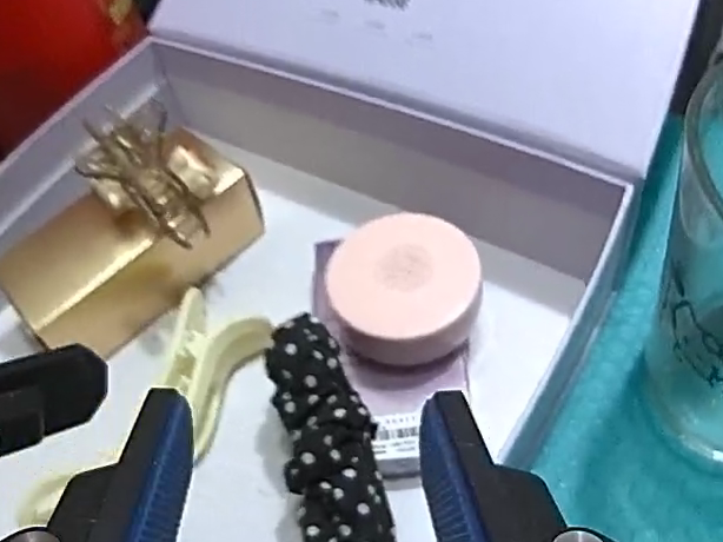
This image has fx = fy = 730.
Sliding the gold box located at (107, 265) straight sideways out of the frame, which way is the longer trip, right or left?
(A) right (B) left
-> A
Were the photo reflected across its vertical midline, where would the gold box located at (107, 265) end up, right or left?
(A) right (B) left
-> A
